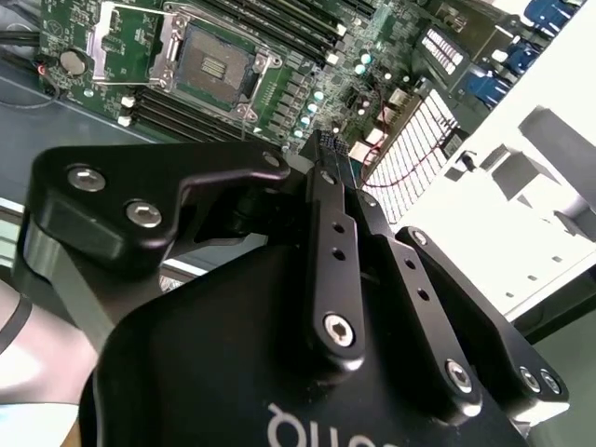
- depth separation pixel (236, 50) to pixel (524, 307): 21.7 cm.
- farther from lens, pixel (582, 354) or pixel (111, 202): Pixel (582, 354).
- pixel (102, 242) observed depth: 7.0 cm.
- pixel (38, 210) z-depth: 7.1 cm.
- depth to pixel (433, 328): 8.3 cm.
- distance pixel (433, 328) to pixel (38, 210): 8.6 cm.
